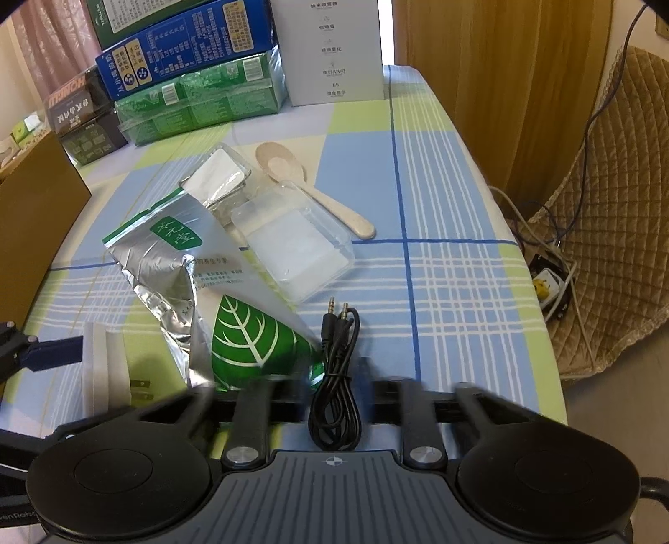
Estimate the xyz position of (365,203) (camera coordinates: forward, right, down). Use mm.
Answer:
(252, 26, -71)

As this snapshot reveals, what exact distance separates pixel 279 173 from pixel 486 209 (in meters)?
0.191

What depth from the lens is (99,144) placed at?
15.79 inches

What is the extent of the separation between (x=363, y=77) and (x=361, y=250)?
28.2 cm

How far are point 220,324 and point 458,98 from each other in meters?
0.625

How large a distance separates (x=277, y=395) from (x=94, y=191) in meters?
0.476

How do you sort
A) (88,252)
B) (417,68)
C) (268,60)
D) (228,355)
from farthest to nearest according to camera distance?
1. (417,68)
2. (268,60)
3. (88,252)
4. (228,355)

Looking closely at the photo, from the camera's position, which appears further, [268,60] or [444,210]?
[268,60]

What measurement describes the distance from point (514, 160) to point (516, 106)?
14.8 centimetres

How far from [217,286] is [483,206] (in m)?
0.214

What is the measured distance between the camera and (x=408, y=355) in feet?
0.575

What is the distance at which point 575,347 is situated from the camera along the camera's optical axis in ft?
1.515

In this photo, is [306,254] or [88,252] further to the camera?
[88,252]

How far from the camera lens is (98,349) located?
0.437 ft

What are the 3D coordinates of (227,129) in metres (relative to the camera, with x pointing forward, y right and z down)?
(0.376, -0.149, -0.222)

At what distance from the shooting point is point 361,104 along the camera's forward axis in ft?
1.208

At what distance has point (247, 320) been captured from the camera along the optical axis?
16.3 cm

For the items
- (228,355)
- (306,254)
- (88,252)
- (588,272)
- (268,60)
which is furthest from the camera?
(588,272)

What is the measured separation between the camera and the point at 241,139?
35.0 cm

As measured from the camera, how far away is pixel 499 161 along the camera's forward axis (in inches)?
24.71

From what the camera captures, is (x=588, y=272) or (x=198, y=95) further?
(x=588, y=272)

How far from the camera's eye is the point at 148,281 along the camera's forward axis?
174 mm

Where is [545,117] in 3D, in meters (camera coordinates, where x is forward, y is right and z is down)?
(0.510, 0.482, -0.390)
